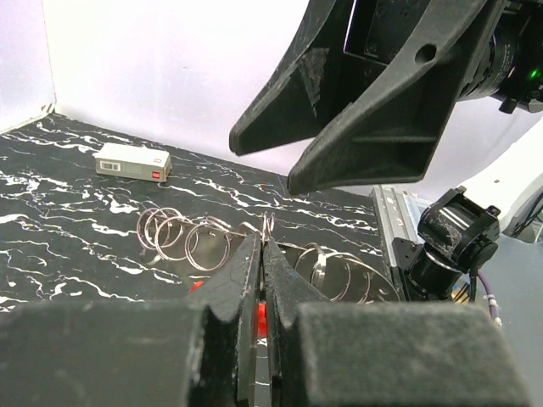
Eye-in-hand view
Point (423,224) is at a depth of 437 millimeters.
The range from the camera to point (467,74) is 152 millimeters.
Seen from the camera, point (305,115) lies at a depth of 194 millimeters.
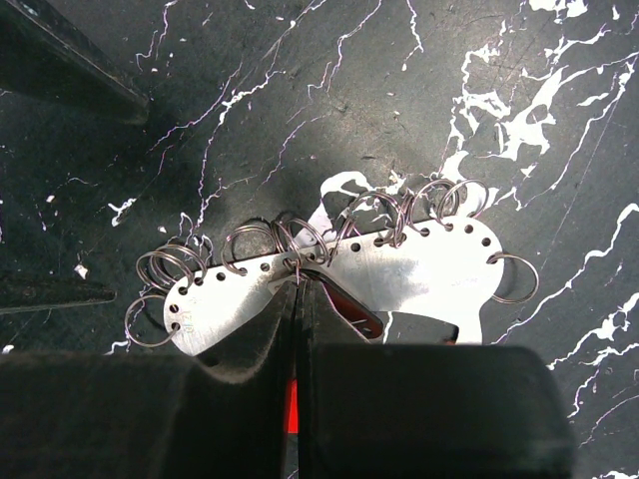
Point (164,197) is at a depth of 168 millimeters.
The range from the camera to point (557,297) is 174 millimeters.
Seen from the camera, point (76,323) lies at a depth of 180 millimeters.
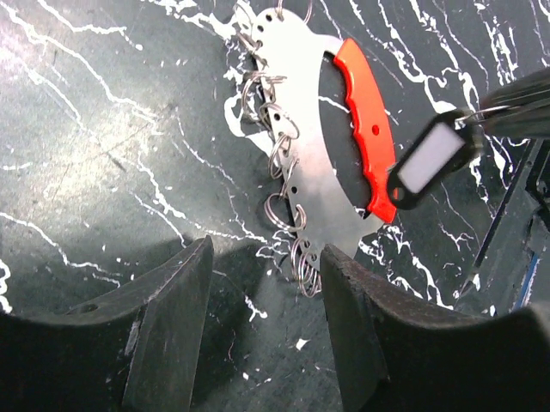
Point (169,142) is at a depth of 153 millimeters.
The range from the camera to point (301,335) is 178 millimeters.
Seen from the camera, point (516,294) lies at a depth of 299 millimeters.
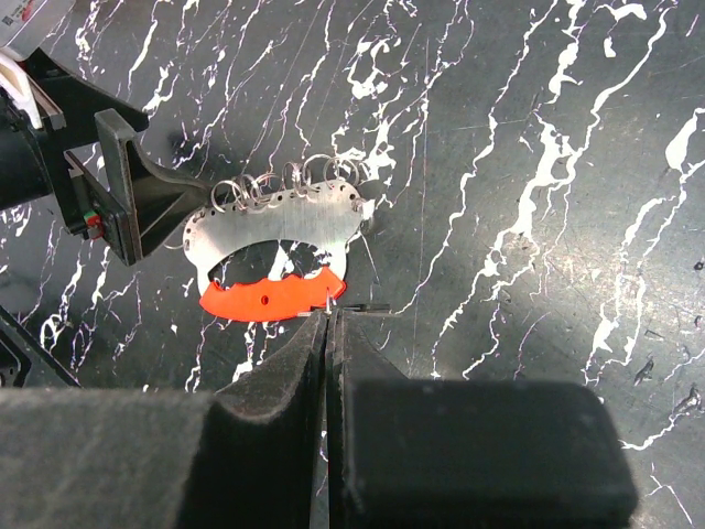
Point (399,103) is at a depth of 275 millimeters.
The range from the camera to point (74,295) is 387 millimeters.
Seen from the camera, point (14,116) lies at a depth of 217 millimeters.
